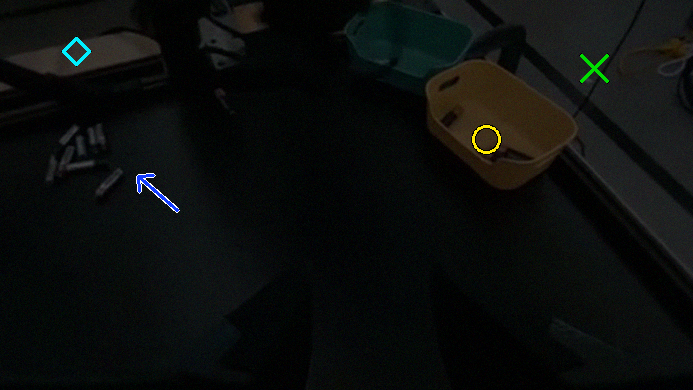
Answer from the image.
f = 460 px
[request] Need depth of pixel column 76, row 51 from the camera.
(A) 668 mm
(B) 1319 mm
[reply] A
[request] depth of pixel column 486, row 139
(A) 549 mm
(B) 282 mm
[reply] A
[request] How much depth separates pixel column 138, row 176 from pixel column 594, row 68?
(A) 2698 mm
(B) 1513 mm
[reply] B
